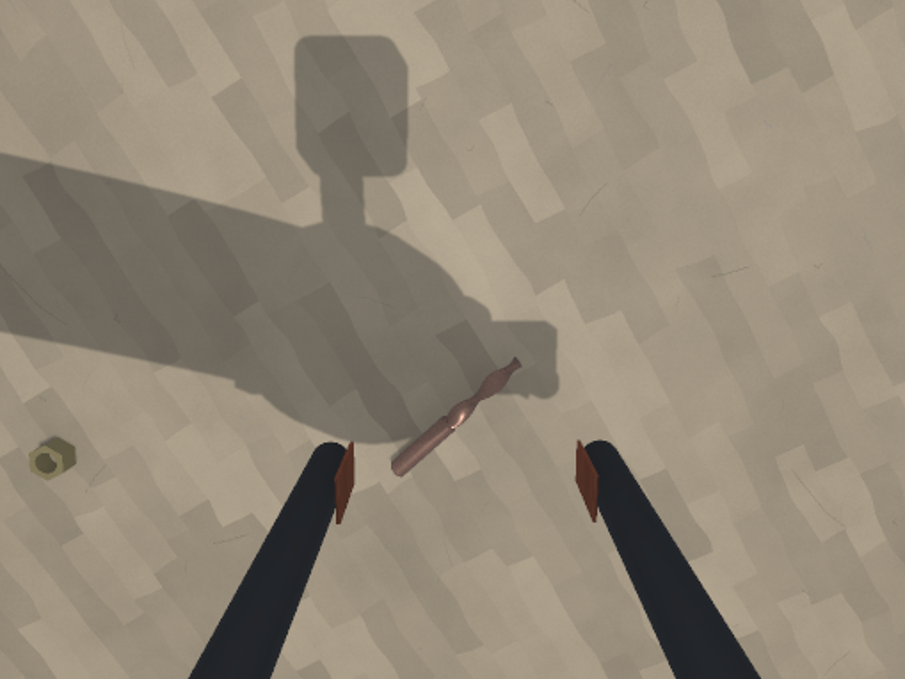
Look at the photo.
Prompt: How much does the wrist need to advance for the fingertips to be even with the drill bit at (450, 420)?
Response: 4 cm

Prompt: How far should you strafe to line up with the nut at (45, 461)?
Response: left 16 cm

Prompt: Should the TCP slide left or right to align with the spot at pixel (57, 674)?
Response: left

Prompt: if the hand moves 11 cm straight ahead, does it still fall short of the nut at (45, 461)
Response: no

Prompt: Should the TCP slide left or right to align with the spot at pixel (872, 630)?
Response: right

